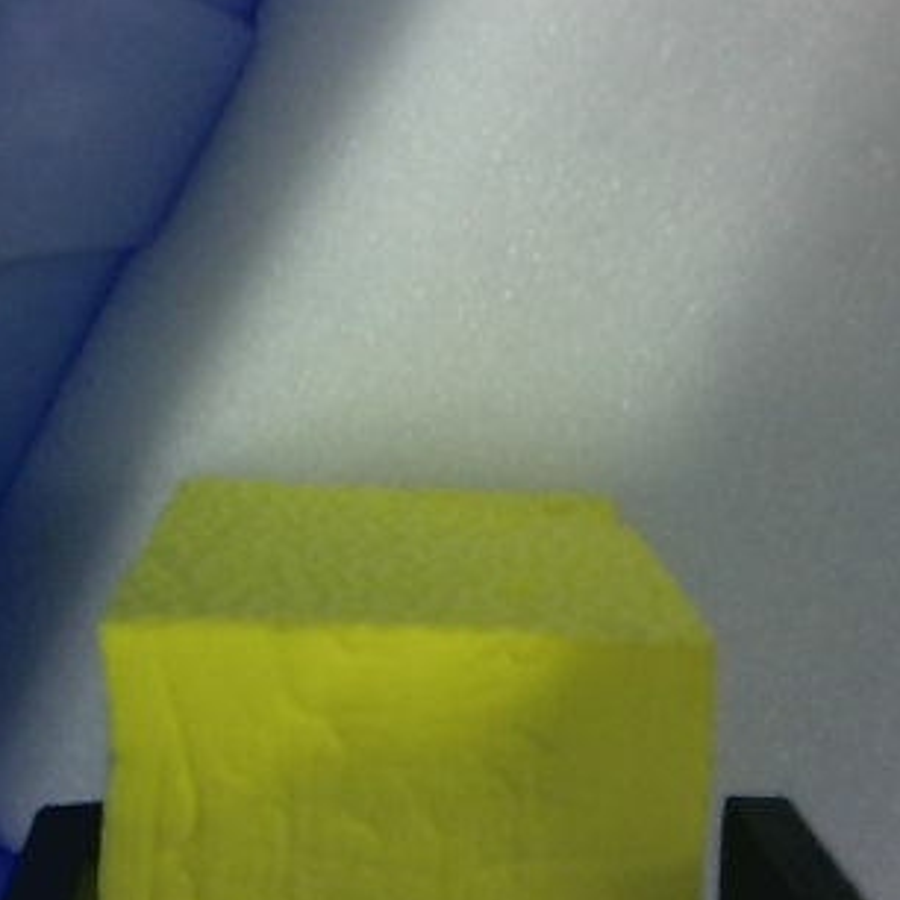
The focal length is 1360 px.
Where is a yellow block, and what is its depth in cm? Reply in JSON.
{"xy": [404, 816], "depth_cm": 12.8}
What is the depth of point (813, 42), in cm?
17.6
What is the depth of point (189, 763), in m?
0.13
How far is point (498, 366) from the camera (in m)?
0.18
